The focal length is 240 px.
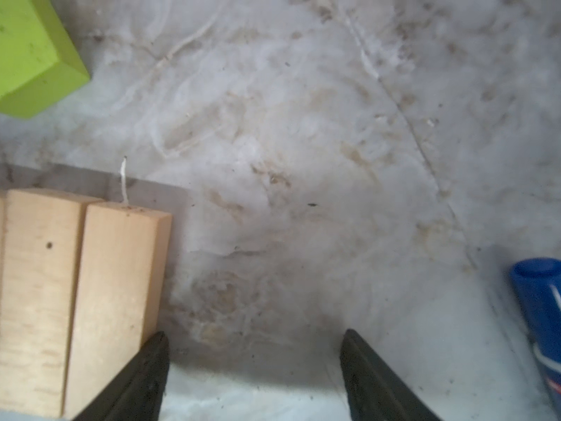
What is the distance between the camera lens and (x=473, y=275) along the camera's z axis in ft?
0.34

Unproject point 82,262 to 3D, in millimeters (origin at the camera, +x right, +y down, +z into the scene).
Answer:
(-68, 17, 74)

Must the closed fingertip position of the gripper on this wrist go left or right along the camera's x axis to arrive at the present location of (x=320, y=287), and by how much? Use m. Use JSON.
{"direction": "right", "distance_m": 0.027}

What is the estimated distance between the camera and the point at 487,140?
0.325 ft

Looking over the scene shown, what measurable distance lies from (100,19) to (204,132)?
0.05m

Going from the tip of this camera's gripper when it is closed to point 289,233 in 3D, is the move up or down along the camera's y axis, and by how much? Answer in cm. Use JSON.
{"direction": "up", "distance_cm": 4.1}

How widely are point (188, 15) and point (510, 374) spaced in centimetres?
18.5

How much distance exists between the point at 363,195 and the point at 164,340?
93mm

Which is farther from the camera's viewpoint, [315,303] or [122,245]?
[315,303]

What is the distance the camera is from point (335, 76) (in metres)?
0.09

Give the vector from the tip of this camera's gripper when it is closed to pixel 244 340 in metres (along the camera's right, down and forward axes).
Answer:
(-0.004, 0.001, 0.003)

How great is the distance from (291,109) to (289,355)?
0.303 ft

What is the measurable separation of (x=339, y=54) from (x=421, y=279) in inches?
3.45

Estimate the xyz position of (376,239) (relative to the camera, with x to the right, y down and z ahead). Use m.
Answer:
(0.037, 0.011, 0.098)

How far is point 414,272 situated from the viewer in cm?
10.1

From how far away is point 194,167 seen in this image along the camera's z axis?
88 millimetres

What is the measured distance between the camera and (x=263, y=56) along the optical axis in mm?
87

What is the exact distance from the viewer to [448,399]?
10.9cm

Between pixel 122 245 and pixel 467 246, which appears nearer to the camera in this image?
pixel 122 245

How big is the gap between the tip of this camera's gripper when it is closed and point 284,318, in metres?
0.02

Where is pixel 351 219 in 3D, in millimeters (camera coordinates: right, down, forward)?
(27, 3, 97)

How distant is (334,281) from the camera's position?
9.8cm

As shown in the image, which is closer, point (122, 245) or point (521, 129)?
point (122, 245)

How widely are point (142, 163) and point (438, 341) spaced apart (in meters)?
0.14

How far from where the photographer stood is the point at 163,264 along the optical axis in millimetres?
88
